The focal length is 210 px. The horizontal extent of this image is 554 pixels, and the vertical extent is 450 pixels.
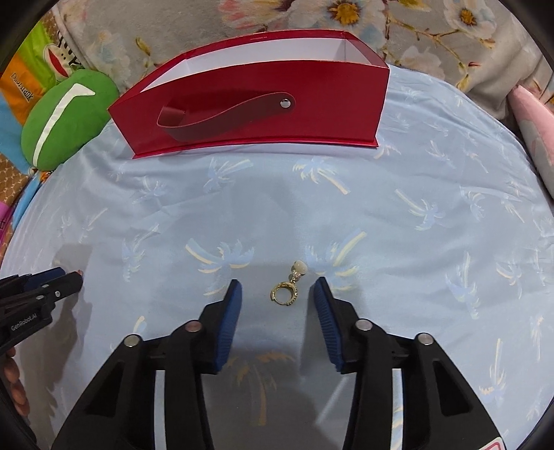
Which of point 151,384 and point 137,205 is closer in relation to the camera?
point 151,384

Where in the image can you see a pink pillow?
(536, 131)

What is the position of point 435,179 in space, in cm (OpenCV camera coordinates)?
(16.4, -5.6, 17.6)

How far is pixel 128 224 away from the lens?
0.171m

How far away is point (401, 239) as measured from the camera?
5.53 inches

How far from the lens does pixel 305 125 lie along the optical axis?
0.199m

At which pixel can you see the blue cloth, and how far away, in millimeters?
[415, 193], 166 millimeters

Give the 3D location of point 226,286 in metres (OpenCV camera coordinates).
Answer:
(-0.033, 0.034, 0.132)

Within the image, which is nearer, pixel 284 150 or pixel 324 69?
pixel 324 69

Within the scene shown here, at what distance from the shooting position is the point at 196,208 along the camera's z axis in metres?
0.173

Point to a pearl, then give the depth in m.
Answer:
(287,289), 0.128 m

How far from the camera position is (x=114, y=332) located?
0.112 metres

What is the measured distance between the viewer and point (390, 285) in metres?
0.122

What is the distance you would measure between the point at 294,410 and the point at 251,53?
1.604ft

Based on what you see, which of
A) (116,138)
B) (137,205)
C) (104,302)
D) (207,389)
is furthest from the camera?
(116,138)

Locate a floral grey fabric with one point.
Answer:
(415,31)

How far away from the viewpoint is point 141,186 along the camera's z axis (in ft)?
0.661

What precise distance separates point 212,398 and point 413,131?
0.356m

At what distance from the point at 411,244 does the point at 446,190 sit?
94 mm

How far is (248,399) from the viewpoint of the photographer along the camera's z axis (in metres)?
0.091

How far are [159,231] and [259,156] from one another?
11.8cm
